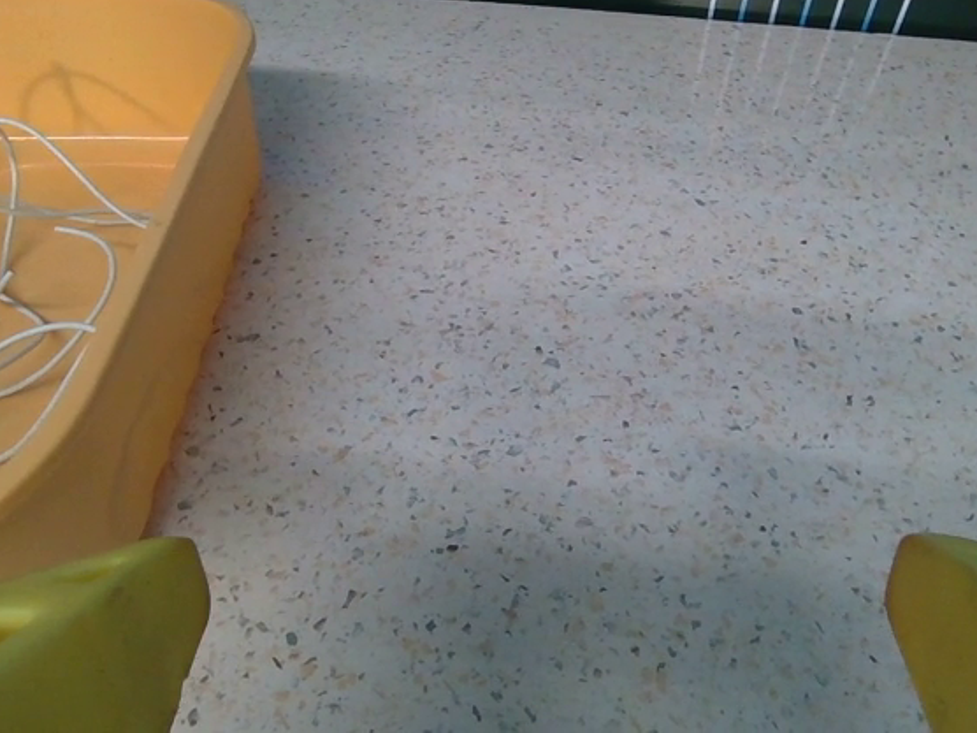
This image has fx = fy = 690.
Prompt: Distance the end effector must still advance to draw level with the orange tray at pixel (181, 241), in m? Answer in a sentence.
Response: Along the gripper's pointing direction, the orange tray at pixel (181, 241) lies ahead of the fingertips by 0.100 m.

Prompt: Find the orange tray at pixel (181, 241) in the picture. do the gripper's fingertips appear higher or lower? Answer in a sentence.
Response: In the picture, the gripper's fingertips appear lower than the orange tray at pixel (181, 241).

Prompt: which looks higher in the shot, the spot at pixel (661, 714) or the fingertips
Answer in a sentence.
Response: In the shot, the fingertips appear higher than the spot at pixel (661, 714).

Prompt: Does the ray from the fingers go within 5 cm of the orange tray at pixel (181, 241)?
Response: No

